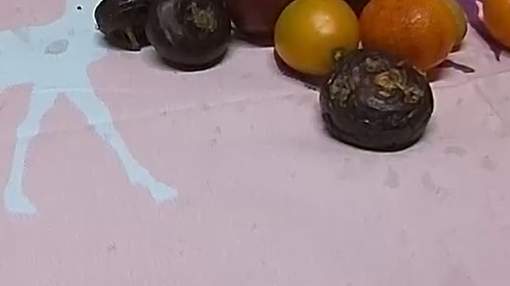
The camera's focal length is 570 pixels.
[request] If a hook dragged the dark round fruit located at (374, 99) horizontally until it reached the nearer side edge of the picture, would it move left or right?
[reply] Right.
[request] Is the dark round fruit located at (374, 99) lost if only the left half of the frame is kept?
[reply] Yes.
